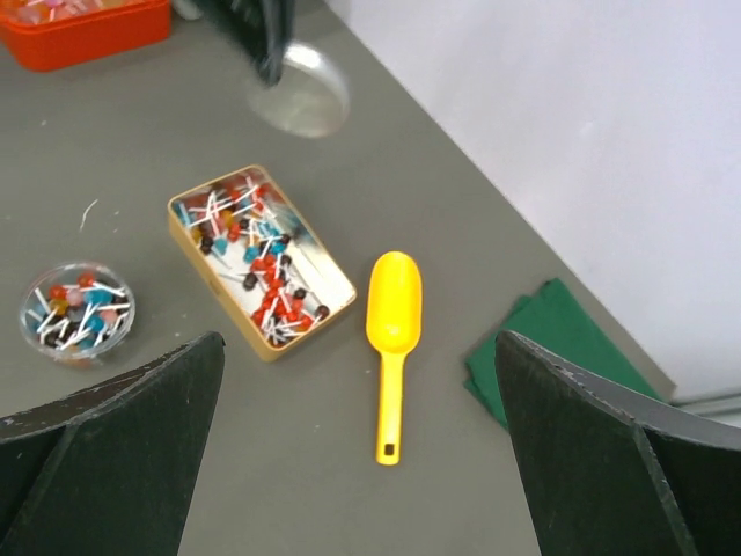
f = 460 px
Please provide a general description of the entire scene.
A grey surface holds a rectangular container and a small clear round container, both with colourful lollipops, along with a yellow scoop and a green cloth-like item. Part of a red container is visible at the upper left, and a blurred round, shiny object appears near a dark shape at the top. Two dark gripper fingers extend into view from the lower corners, and a pale surface lies at the right.
Left or right of the gripper: the tin at pixel (x=261, y=262)?
Left.
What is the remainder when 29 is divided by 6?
The remainder is 5.
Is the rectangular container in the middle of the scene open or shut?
It is open.
How big is the sideways gap from the hand to the scoop at pixel (x=391, y=324), and which way (millimeters)? No need to be exact. Don't use digits.
Right: twenty-eight millimetres.
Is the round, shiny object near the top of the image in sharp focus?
No, the round, shiny object near the top appears blurred.
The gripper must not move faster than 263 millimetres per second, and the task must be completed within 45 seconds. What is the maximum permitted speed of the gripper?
The maximum permitted speed of the gripper is 263 millimetres per second.
